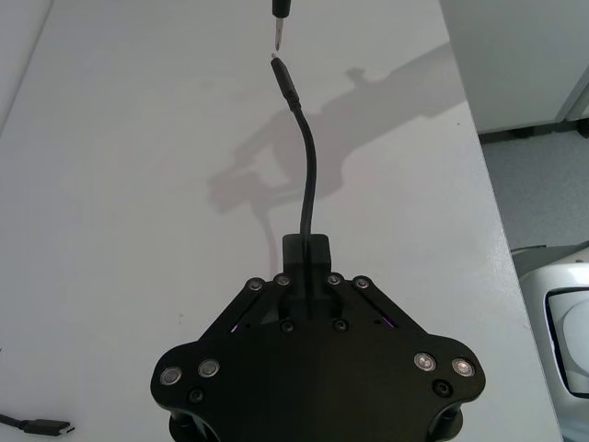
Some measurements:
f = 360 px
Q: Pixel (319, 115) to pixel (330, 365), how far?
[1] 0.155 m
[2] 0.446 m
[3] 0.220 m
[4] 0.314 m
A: [4]
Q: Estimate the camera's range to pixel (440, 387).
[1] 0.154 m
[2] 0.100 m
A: [2]
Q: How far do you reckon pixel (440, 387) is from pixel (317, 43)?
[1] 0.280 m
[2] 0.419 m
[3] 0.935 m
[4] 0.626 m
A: [2]
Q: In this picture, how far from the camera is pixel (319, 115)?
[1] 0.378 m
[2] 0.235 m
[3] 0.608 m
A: [1]
